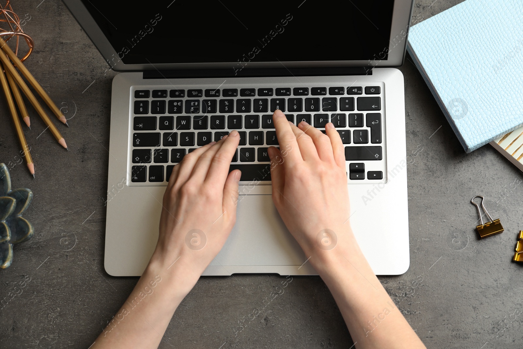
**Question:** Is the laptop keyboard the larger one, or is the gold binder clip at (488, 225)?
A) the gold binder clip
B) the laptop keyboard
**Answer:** B

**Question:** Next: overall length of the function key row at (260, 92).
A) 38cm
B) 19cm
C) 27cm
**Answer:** C

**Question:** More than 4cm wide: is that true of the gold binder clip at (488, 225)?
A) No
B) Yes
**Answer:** A

